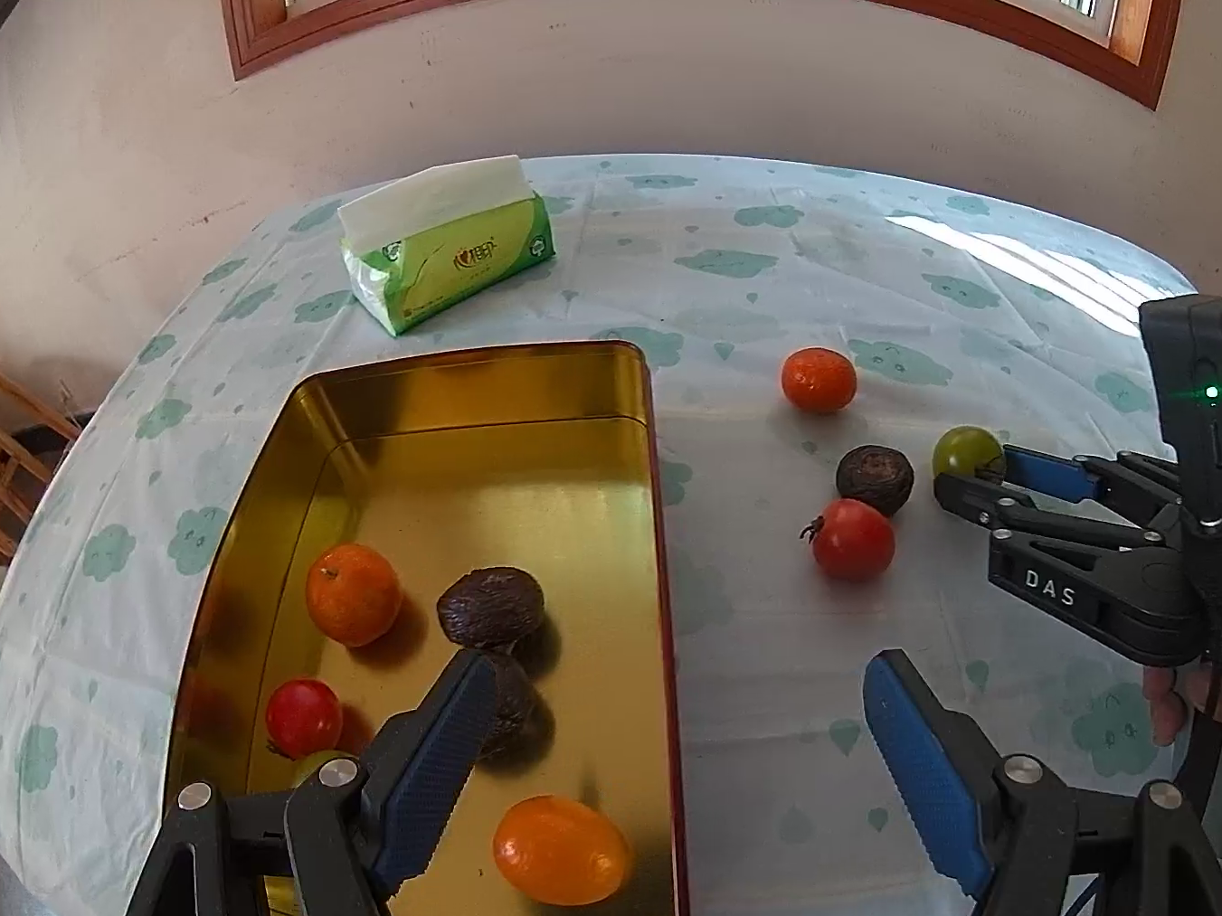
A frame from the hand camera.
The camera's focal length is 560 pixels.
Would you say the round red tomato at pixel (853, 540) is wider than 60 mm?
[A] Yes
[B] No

[B] No

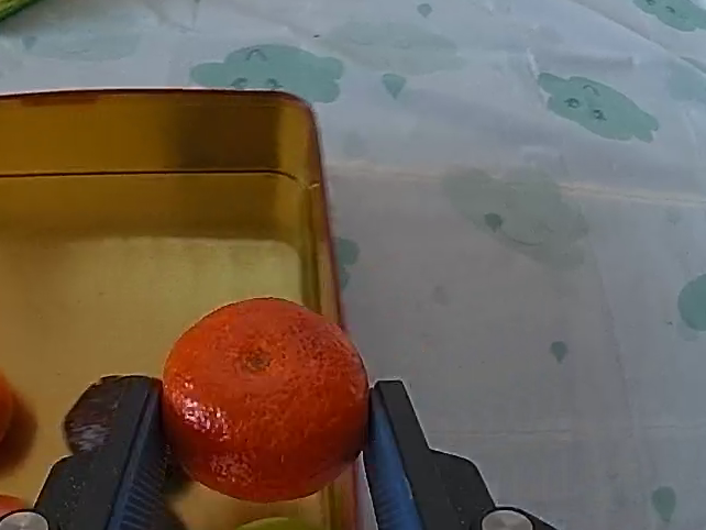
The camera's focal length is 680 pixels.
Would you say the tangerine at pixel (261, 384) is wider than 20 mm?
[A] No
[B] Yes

[B] Yes

